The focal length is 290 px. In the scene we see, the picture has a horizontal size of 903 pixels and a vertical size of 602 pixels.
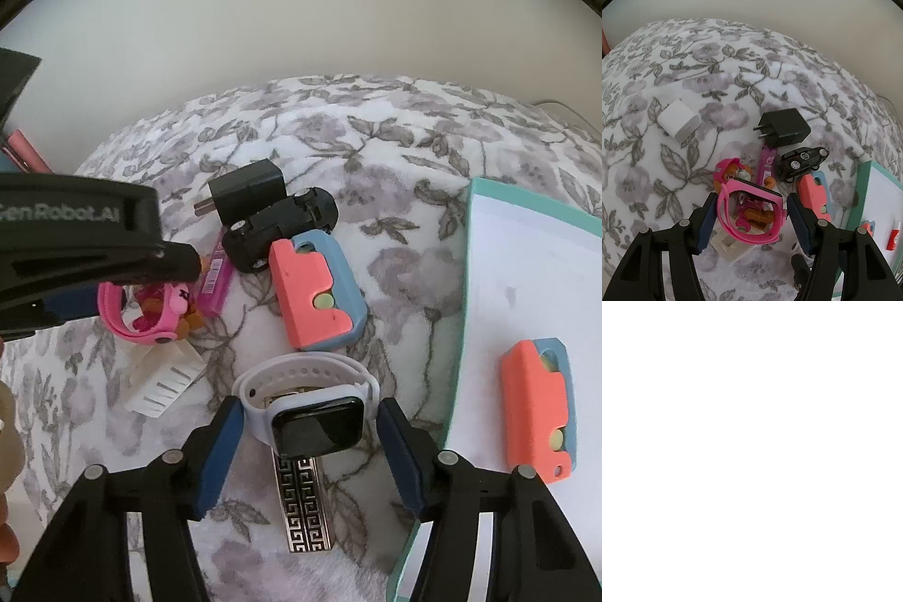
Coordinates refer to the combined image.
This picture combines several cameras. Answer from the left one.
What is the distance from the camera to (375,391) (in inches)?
4.15

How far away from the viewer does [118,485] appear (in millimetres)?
57

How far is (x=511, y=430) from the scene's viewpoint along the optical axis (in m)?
0.091

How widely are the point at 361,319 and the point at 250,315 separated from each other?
0.069 meters

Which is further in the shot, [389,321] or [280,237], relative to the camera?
[280,237]

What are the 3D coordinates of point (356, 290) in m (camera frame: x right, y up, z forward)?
(0.028, 0.005, 0.144)

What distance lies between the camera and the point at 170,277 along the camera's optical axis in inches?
4.53

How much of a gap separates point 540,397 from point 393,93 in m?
0.341

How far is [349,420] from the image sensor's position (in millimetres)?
93

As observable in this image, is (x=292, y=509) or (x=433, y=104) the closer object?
(x=292, y=509)

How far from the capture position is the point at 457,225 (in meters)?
0.161

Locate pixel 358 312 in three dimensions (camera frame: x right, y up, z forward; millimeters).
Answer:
(28, -5, 135)

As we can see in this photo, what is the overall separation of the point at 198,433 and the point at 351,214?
0.159 meters

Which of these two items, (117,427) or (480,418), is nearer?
(480,418)

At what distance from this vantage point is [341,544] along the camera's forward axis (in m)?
0.098

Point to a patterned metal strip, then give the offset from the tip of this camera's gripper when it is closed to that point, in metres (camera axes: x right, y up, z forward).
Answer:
(305,499), offset (-0.002, -0.040, -0.021)

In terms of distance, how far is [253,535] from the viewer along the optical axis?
10.8 cm

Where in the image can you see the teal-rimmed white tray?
(469, 296)

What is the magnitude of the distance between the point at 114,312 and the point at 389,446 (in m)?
0.146
